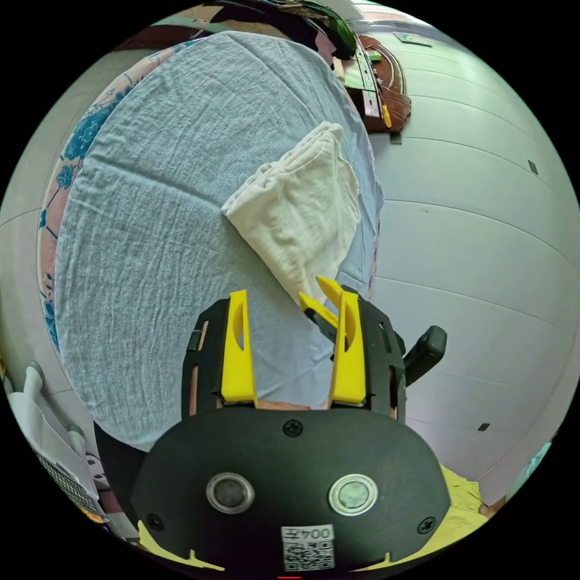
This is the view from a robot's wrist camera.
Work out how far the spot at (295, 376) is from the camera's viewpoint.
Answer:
It's roughly 45.3cm from the lens.
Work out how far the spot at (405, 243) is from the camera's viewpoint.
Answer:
It's roughly 121.1cm from the lens.
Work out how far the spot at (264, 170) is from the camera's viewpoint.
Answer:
It's roughly 21.0cm from the lens.
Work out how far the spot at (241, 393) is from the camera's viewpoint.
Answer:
It's roughly 6.2cm from the lens.
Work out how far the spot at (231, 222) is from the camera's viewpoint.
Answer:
It's roughly 19.3cm from the lens.
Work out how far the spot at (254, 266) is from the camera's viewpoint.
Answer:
It's roughly 25.5cm from the lens.
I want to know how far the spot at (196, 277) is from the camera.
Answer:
Depth: 18.4cm.
